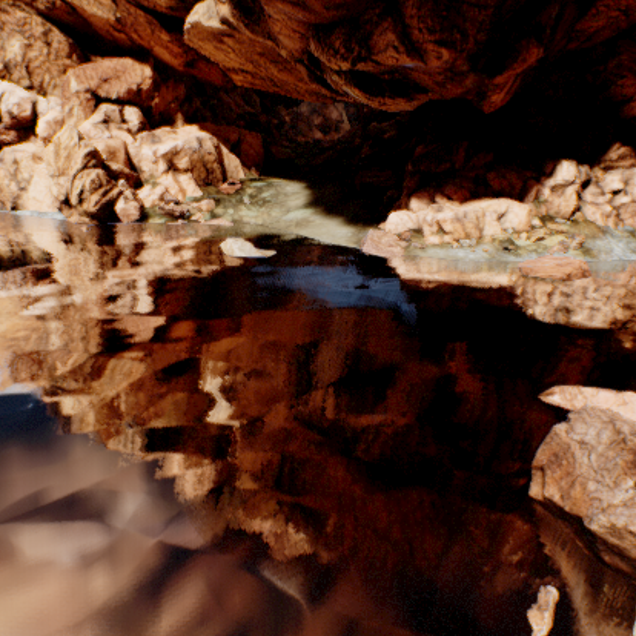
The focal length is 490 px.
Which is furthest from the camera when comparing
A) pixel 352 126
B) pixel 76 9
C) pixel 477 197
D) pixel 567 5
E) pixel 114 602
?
pixel 352 126

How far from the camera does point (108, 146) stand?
47.1m

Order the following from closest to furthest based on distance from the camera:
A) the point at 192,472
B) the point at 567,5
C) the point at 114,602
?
the point at 114,602
the point at 192,472
the point at 567,5

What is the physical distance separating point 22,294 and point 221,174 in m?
33.8

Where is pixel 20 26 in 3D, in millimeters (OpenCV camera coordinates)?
(-34102, -33388, 53184)

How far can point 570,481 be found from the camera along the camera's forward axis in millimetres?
10158

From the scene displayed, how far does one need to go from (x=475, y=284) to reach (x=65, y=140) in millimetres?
37577

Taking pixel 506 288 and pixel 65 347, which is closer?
pixel 65 347

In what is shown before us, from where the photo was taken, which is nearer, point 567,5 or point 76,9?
point 567,5

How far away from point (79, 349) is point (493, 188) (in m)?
33.4

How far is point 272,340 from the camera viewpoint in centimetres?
1908

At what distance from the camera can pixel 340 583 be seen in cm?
878

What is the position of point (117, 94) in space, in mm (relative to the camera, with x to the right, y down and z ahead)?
(-21644, -24108, 50861)

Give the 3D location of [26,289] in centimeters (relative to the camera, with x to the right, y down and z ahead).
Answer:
(-1480, -146, 2408)

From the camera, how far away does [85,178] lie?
139 feet

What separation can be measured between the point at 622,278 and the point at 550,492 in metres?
25.4

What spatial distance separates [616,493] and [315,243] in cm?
3124

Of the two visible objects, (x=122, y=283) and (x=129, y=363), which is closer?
(x=129, y=363)

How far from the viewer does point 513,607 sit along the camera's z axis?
28.1 ft

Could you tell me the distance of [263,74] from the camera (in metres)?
46.0

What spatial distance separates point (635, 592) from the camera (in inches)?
356

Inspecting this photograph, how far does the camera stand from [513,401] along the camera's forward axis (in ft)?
50.5

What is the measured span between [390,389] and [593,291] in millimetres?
18118
